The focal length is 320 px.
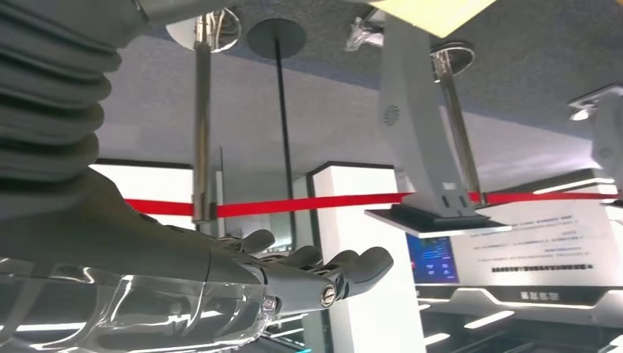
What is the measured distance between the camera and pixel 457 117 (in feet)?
6.048
